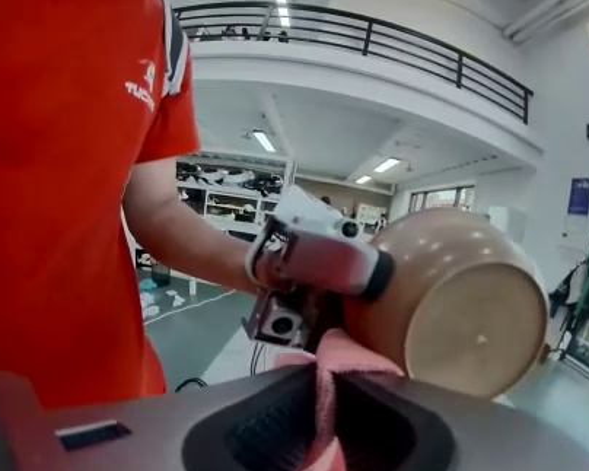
Prompt: Camera distance of point (x=334, y=73)? Report lengths in metres. Leave out the unit.
Response: 2.09

Prompt: Camera distance of point (x=398, y=113)? Report lengths in metres. Leave out the unit.
Response: 2.15

Prompt: Camera distance of point (x=190, y=322)? Report lengths in metres. Leave out the unit.
Response: 1.78

Prompt: Camera distance of point (x=511, y=207)? Report lengths in metres. Leave out the unit.
Response: 2.03

Prompt: Camera distance of point (x=528, y=222)? Report lengths in metres. Leave out the unit.
Response: 1.90

Prompt: Camera distance of point (x=299, y=164)? Report lengths in metres. Leave out the unit.
Response: 5.48

Prompt: What's the range from the camera to point (x=518, y=164)? Report lengths in metres. Leave out the unit.
Response: 2.04

